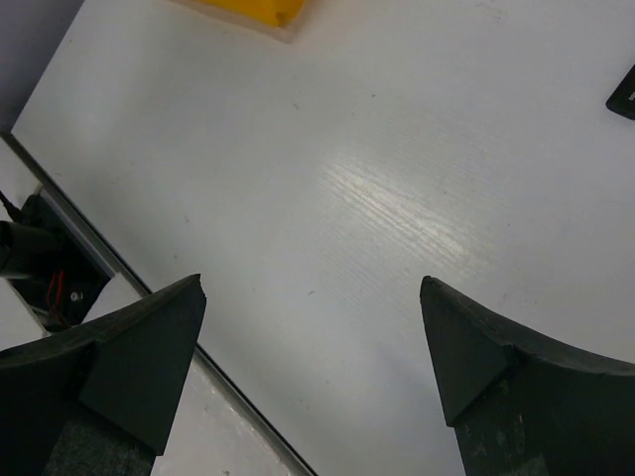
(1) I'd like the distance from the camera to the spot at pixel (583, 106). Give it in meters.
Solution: ~0.270 m.
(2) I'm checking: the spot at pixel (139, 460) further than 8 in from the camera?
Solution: Nope.
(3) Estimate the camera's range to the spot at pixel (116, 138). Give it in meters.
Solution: ~0.474 m.
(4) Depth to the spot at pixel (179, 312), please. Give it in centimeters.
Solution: ~12.4 cm.
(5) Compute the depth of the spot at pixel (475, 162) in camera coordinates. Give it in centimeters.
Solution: ~29.4 cm.
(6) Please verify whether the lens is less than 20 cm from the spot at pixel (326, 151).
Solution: Nope.
